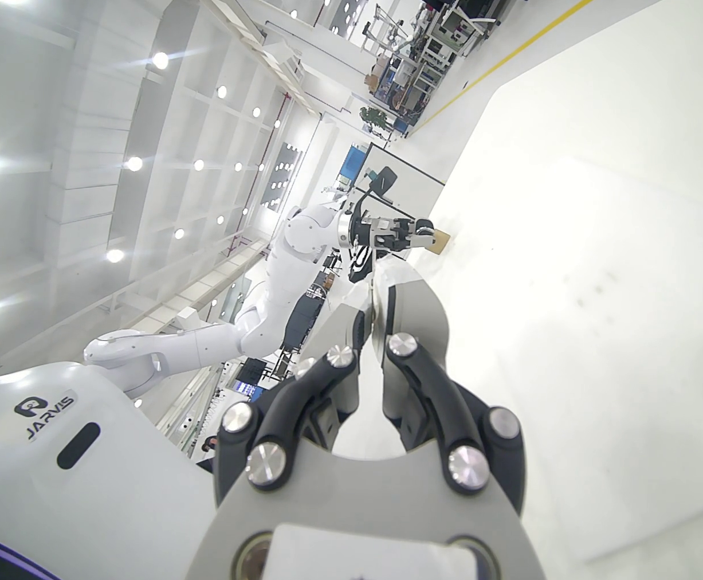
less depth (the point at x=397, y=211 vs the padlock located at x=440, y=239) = padlock located at x=440, y=239
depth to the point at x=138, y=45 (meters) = 2.7
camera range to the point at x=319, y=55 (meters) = 4.7
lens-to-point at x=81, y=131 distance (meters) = 2.6
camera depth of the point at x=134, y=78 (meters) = 2.8
